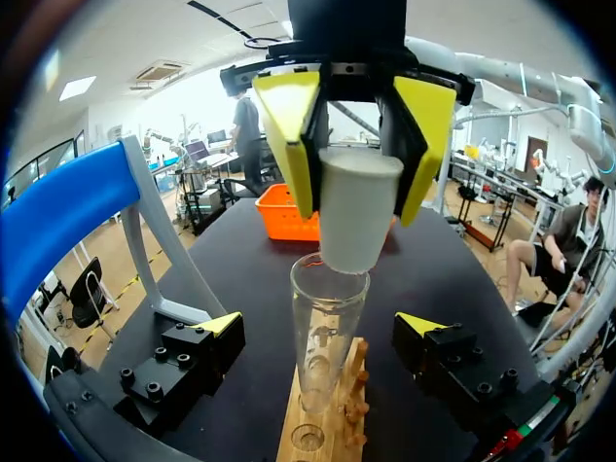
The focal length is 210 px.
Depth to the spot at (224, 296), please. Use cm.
About 31.6 cm

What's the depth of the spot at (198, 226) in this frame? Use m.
About 2.123 m

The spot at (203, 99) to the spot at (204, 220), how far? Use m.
About 4.410 m

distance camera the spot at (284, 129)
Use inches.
About 2.8 in

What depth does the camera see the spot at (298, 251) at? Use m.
About 0.424 m

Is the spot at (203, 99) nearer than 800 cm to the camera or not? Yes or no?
Yes

